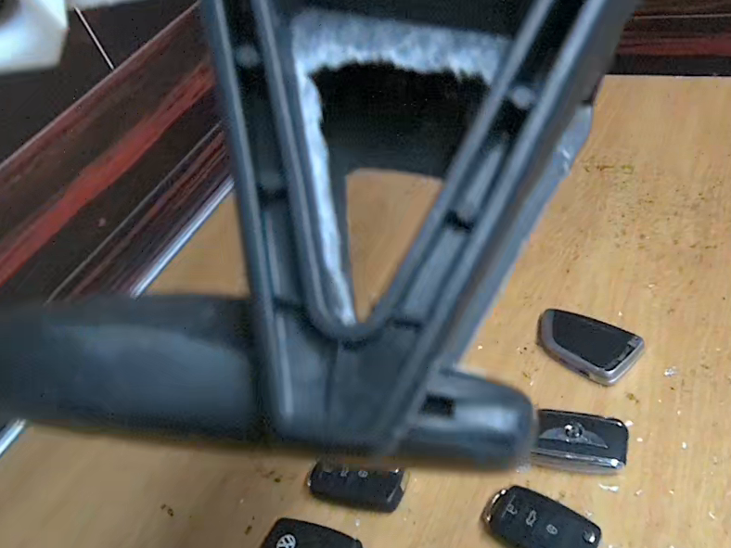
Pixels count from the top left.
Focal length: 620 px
The surface at (51, 501) and the surface at (288, 266) are 50.8 centimetres apart.
The distance between the lens and the surface at (51, 501) is 51.5 centimetres.
The camera is separated from the surface at (380, 6) by 9.2 centimetres.
As the crow flies, the surface at (380, 6) to the surface at (70, 199) is 59.5 centimetres.
